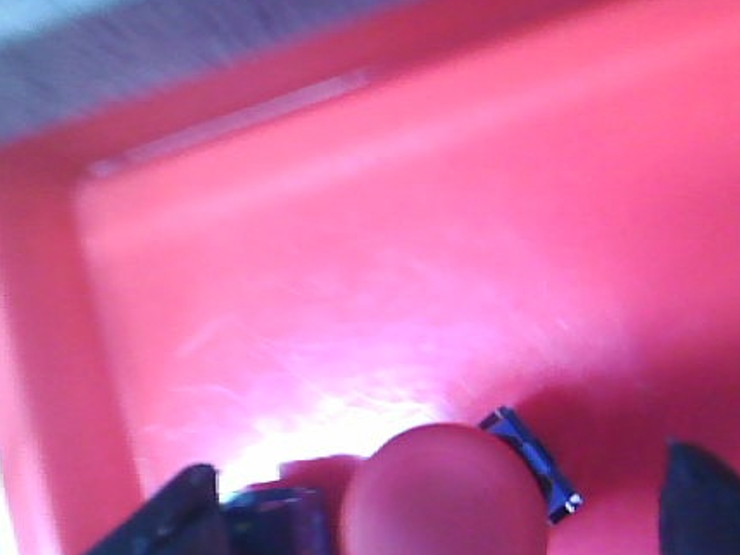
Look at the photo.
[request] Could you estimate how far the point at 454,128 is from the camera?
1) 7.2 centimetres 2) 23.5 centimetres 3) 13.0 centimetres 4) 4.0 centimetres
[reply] 2
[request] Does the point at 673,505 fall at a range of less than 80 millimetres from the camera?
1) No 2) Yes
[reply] 1
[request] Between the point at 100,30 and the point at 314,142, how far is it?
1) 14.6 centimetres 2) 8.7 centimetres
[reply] 2
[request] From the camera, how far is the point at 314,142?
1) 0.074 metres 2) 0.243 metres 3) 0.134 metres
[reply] 2
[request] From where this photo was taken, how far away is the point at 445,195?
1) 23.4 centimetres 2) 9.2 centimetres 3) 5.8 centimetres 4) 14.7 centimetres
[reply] 1
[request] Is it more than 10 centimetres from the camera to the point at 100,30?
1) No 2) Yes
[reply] 2
